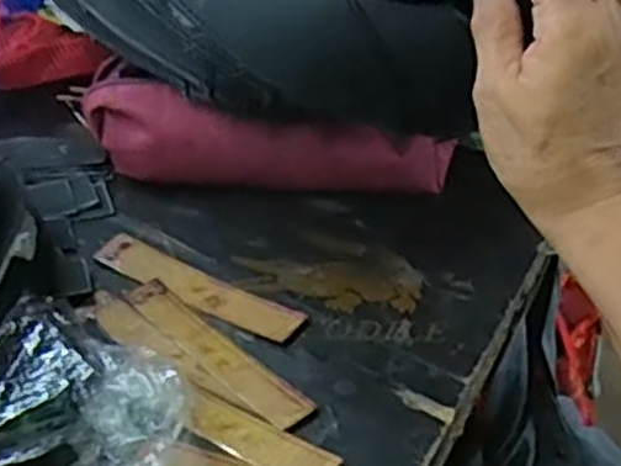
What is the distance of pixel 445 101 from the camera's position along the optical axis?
0.430 meters

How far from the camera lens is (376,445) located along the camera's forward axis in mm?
433

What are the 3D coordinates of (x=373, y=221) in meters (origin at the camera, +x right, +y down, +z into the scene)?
(0.039, -0.007, 0.544)

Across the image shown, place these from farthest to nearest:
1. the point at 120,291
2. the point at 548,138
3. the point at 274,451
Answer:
the point at 120,291, the point at 274,451, the point at 548,138

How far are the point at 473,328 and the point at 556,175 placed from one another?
5.11 inches

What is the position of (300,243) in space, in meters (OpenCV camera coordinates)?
(-0.006, 0.006, 0.527)

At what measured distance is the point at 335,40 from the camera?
0.435m

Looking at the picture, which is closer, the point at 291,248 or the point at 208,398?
the point at 208,398

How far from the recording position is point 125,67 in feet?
1.775

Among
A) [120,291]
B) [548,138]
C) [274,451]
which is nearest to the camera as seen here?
[548,138]

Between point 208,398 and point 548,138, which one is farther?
point 208,398

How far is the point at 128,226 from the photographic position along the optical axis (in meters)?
0.527

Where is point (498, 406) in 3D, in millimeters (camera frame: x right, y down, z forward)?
(157, 145, 738)

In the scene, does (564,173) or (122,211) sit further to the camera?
(122,211)

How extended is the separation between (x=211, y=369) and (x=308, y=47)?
174 mm

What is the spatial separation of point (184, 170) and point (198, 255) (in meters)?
0.054

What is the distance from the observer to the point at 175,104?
1.692ft

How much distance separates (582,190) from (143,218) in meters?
0.267

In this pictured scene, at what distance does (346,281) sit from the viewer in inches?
19.95

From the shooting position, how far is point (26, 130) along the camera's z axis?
591 mm

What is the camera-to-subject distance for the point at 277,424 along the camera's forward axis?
43.8 centimetres

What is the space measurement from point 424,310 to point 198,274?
13.0cm

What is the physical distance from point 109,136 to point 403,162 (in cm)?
18.1
